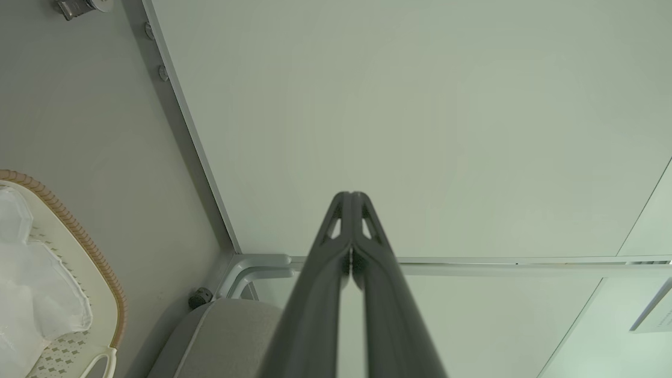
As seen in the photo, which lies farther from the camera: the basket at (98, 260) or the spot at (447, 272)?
That's the spot at (447, 272).
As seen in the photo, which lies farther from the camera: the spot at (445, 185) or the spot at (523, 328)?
That's the spot at (523, 328).
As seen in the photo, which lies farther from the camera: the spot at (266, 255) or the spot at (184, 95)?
That's the spot at (266, 255).
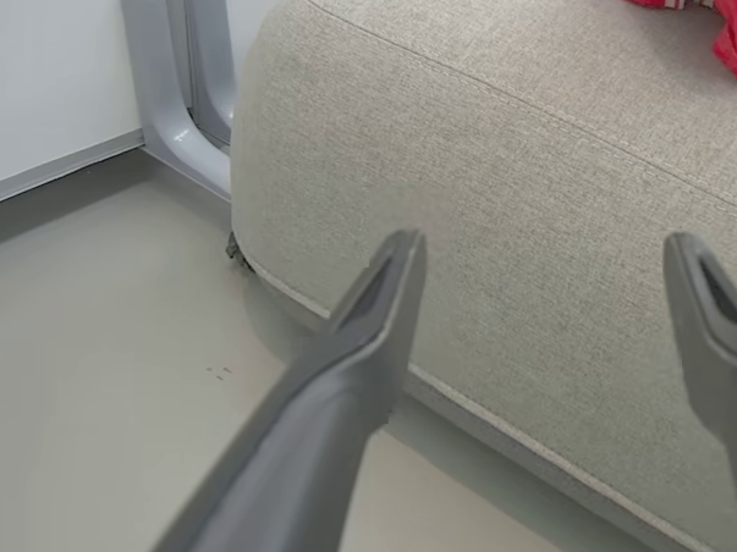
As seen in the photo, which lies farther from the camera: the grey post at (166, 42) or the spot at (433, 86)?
That's the grey post at (166, 42).
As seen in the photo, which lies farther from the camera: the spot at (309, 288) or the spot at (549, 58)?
That's the spot at (309, 288).
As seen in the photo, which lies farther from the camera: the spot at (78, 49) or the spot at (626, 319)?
That's the spot at (78, 49).
